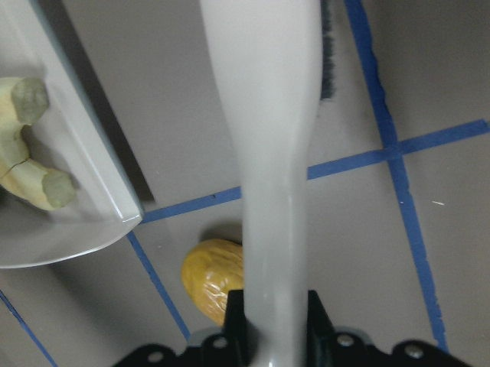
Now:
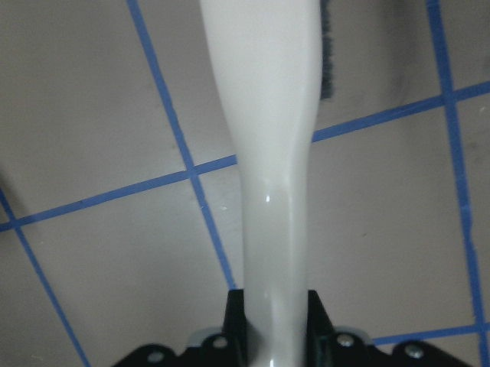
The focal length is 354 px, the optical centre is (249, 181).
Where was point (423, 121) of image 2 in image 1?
out of view
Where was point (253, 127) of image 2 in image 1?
moved
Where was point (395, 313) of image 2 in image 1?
out of view
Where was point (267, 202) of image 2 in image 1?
moved
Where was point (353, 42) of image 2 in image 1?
out of view
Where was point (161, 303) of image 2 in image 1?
hidden
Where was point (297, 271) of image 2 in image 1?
moved
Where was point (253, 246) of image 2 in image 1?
moved
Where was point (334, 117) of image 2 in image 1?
out of view
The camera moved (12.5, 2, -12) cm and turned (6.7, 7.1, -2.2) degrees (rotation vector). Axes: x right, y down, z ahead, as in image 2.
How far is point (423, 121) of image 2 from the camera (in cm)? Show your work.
Same point in image 1: out of view, so can't triangulate
Depth by eye ≈ 31.2 cm
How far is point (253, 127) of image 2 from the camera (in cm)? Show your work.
Same point in image 1: it moved, so can't triangulate
Depth by eye ≈ 11.7 cm
